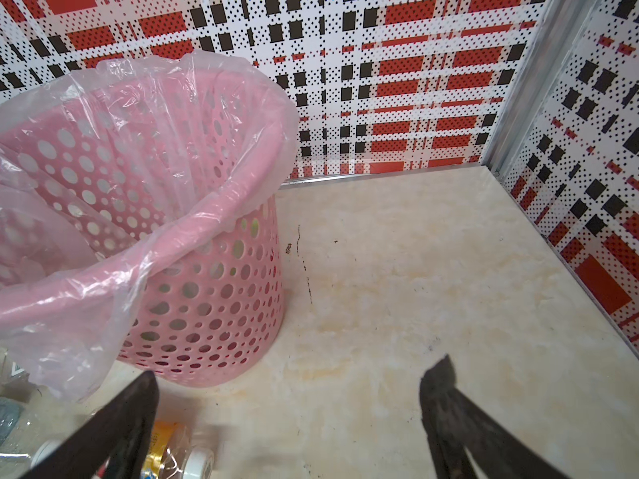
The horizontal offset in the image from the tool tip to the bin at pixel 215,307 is 54 mm left.
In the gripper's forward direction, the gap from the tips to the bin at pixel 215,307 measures 98 mm.
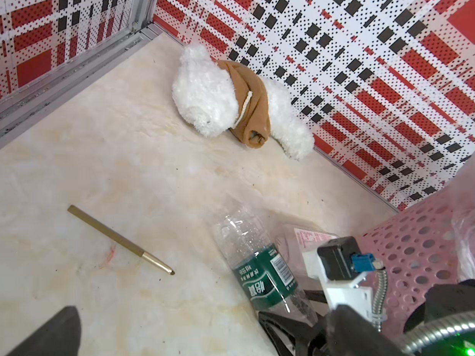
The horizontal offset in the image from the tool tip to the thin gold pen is 100 mm left.
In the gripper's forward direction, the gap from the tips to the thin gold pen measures 179 mm.
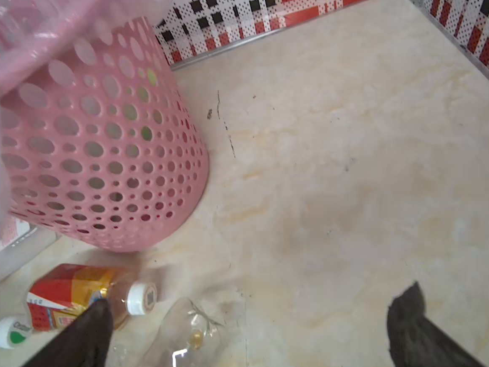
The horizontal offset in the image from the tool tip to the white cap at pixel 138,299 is 114 mm left.
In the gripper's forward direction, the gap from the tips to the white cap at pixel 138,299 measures 139 mm.
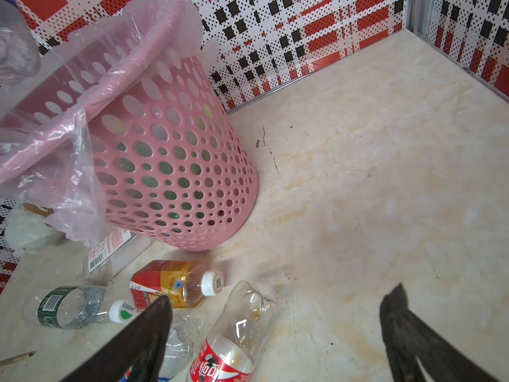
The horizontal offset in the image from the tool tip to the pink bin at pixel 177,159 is 102 mm left.
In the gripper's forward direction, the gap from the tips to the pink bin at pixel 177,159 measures 151 mm.
